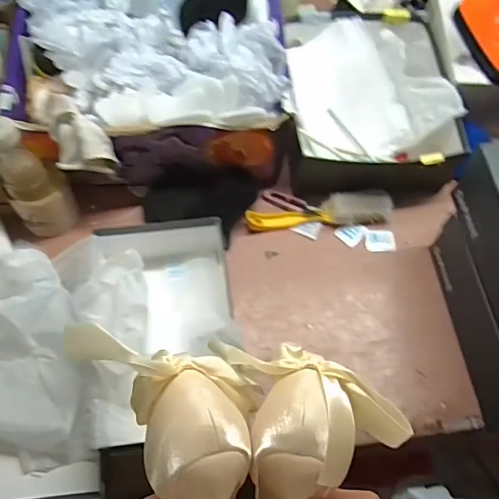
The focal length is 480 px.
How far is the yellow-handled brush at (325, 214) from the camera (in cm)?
76.0
